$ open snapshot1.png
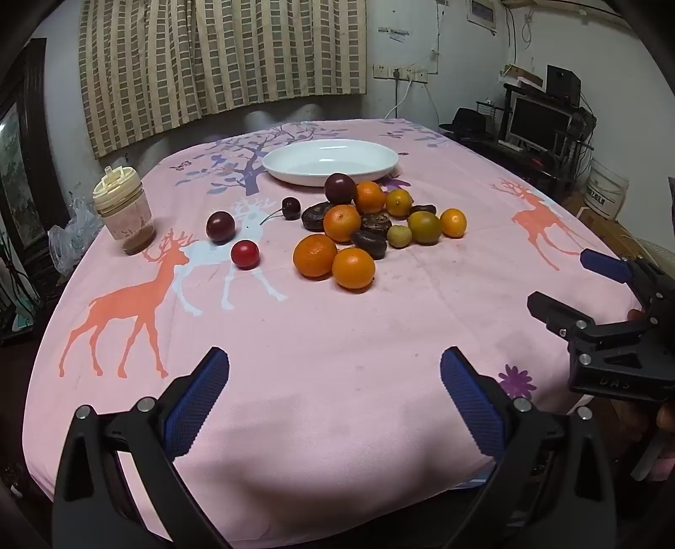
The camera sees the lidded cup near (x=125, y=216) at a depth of 26.6cm.
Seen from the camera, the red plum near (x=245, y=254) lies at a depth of 25.9cm.
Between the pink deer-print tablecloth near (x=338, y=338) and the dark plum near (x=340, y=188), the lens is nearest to the pink deer-print tablecloth.
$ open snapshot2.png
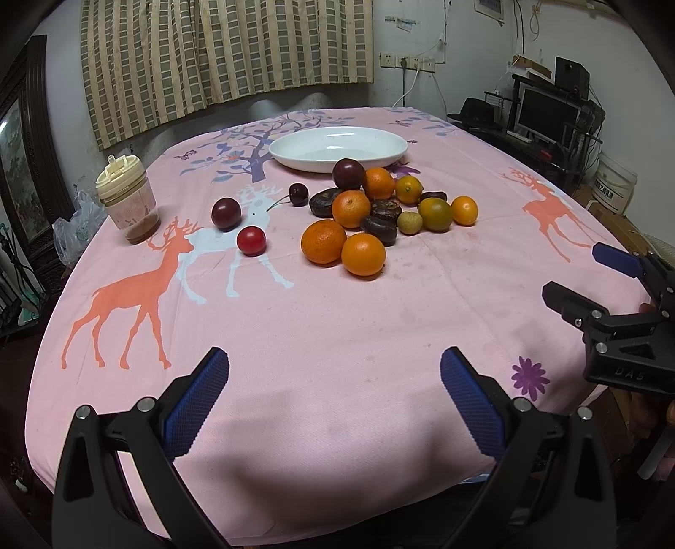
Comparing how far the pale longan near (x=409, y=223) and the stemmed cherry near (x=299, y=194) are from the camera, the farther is the stemmed cherry.
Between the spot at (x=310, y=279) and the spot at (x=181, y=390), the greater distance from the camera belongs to the spot at (x=310, y=279).
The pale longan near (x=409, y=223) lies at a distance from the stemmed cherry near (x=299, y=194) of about 14.5cm.
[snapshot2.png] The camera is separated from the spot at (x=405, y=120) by 66.8cm.
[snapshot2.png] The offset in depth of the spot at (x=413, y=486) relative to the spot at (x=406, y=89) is -99.4cm.
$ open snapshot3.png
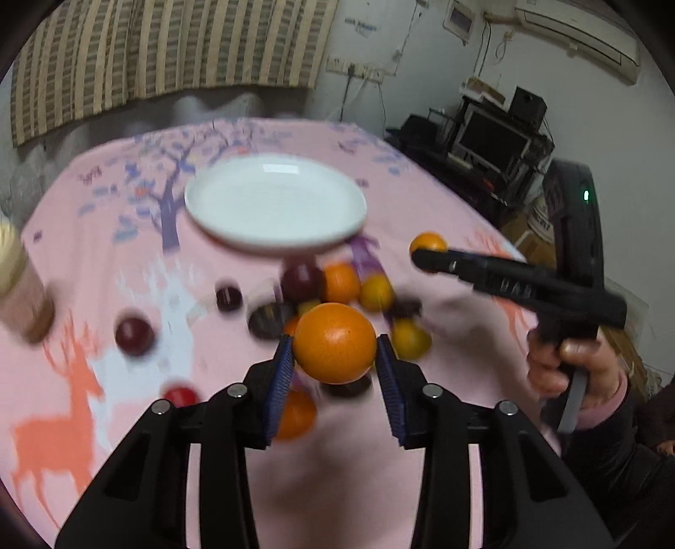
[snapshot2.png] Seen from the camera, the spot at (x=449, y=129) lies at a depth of 56.6cm.
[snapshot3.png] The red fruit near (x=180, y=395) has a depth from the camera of 14.5cm.
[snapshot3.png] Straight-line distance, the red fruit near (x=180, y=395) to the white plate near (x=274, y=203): 28.6cm.
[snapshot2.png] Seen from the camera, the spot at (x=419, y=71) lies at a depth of 103.0cm.
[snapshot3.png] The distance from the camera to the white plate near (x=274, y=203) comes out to 35.8cm.
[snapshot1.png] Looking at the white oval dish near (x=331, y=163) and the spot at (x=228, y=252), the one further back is the white oval dish near (x=331, y=163).
